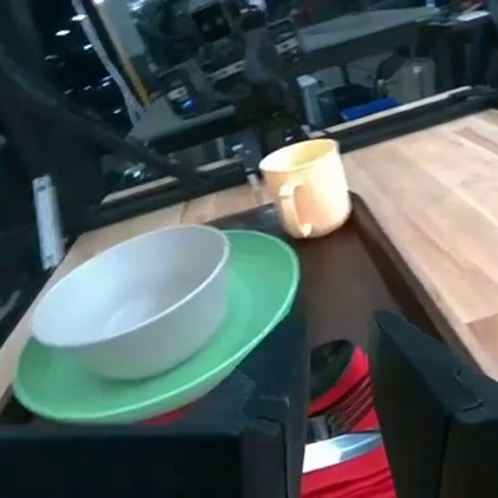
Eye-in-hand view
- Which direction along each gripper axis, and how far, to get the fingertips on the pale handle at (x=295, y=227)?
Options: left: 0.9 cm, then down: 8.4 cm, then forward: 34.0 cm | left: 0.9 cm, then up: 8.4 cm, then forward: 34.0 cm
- left: 0.9 cm, then down: 8.4 cm, then forward: 34.0 cm
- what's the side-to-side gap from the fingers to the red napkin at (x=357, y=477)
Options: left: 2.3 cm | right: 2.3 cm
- right: 2.3 cm
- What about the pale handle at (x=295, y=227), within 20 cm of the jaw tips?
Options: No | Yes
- No
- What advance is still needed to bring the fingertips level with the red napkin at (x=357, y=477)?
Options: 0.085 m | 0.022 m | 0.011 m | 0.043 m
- 0.085 m
